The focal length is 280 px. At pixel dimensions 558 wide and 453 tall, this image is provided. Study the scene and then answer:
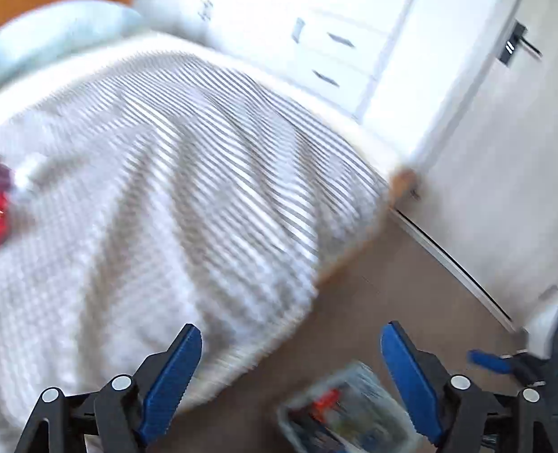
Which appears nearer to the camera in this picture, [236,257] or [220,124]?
[236,257]

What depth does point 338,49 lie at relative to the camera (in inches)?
39.49

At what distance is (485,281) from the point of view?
3.159ft

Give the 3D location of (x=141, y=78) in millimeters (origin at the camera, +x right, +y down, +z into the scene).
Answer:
(-365, -401, 596)

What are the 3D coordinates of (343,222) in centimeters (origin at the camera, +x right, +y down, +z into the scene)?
(8.8, -0.7, 37.3)

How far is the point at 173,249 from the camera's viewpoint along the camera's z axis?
0.869 ft

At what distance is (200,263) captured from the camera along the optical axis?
0.860 feet

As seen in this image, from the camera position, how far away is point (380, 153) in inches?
21.76

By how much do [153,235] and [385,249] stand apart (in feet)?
3.145

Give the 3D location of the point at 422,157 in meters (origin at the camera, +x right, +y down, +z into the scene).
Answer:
(0.570, -0.290, 0.989)

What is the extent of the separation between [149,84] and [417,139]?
3.124 ft

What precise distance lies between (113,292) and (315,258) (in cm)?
21.8

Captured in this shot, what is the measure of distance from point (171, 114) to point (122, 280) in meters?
0.363

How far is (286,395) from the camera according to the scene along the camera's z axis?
589 millimetres

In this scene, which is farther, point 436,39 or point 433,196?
point 433,196

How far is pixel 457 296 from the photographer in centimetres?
96.7

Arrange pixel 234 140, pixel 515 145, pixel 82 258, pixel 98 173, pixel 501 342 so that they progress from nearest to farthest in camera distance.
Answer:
pixel 82 258 < pixel 98 173 < pixel 234 140 < pixel 515 145 < pixel 501 342

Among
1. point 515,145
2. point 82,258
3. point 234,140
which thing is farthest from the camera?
point 515,145

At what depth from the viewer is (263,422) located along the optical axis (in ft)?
1.734

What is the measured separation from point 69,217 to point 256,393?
1.826 ft

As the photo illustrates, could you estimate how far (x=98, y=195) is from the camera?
300 mm

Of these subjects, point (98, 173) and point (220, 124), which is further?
point (220, 124)

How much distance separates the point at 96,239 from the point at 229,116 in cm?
36.0
